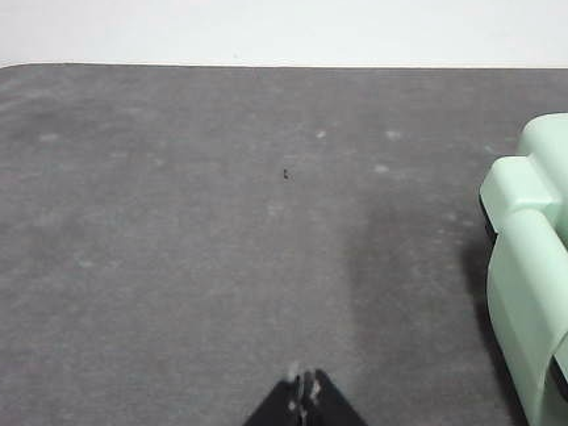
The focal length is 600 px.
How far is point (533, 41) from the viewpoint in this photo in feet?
2.242

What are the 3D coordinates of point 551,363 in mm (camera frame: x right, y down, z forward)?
(98, 55, 213)

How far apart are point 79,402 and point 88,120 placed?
35.8cm

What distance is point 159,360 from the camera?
11.53 inches

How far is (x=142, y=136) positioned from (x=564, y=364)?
419 millimetres

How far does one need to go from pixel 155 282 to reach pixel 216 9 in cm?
42.4

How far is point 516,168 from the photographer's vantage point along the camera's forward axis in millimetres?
291

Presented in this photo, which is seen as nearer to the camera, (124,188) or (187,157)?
(124,188)

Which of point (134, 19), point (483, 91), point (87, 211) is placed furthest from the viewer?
point (134, 19)

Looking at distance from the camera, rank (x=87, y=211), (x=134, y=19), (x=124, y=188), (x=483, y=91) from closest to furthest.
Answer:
(x=87, y=211), (x=124, y=188), (x=483, y=91), (x=134, y=19)

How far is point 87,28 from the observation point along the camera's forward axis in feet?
2.287

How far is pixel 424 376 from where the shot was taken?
0.279 meters

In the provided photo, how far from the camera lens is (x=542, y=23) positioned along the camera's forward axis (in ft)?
2.207

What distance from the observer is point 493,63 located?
27.48 inches

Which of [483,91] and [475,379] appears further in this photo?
[483,91]

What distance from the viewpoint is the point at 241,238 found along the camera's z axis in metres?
0.389

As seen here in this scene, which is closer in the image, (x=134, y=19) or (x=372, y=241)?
(x=372, y=241)

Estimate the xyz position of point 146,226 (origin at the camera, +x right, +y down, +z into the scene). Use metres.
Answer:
(-0.092, 0.009, 0.402)

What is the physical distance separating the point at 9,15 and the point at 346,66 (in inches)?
14.99

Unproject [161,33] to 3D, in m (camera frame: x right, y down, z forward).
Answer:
(-0.138, -0.202, 0.696)

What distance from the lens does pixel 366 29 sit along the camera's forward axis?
2.245ft

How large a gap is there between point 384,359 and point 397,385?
1.8cm

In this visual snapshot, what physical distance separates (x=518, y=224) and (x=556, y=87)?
0.441 metres
